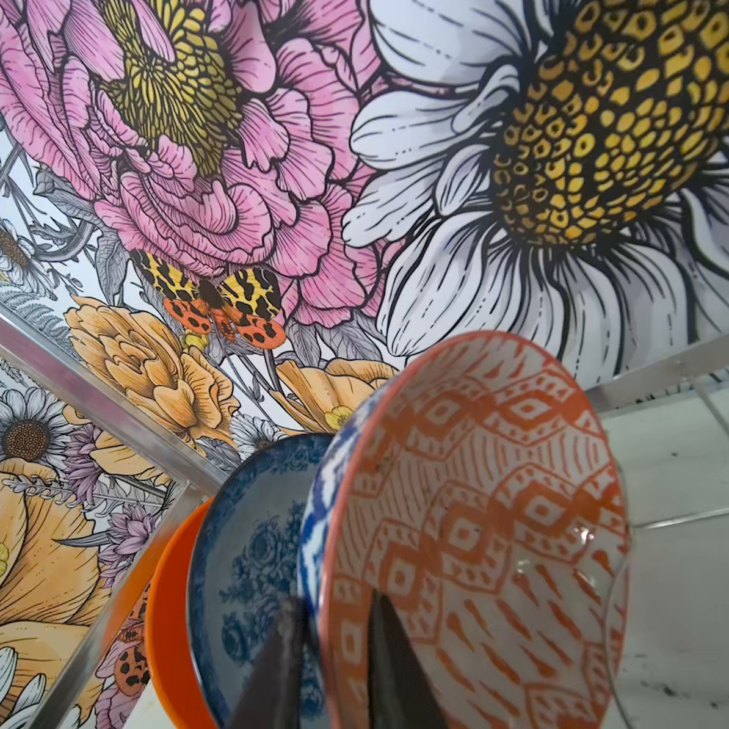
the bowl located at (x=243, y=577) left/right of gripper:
left
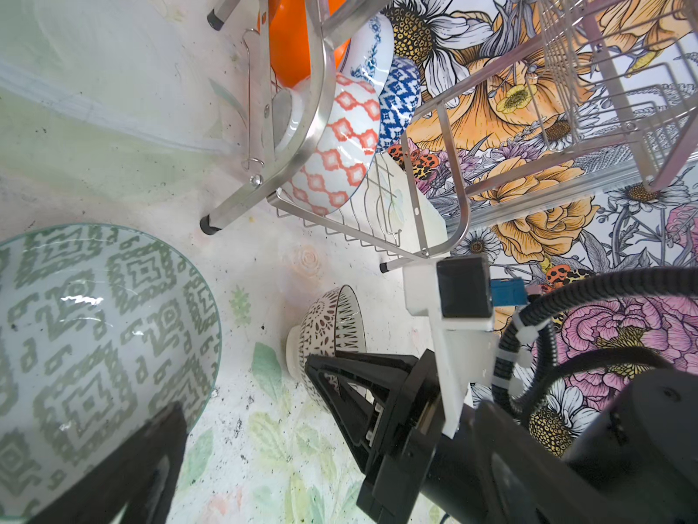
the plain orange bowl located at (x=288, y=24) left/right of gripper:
left
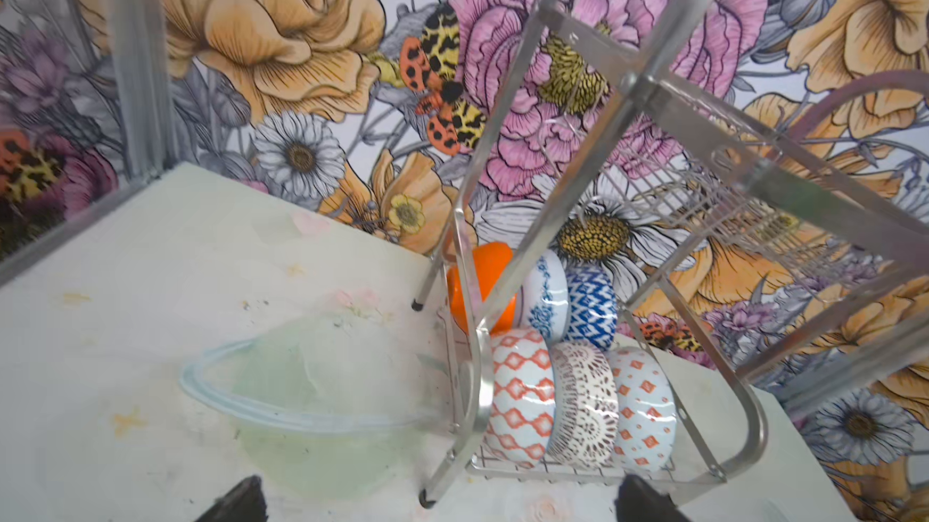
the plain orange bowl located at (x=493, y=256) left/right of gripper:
right
